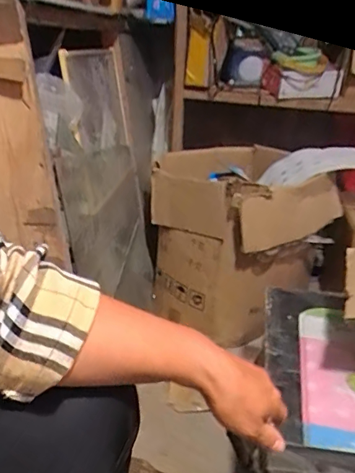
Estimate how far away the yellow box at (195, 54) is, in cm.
138.1
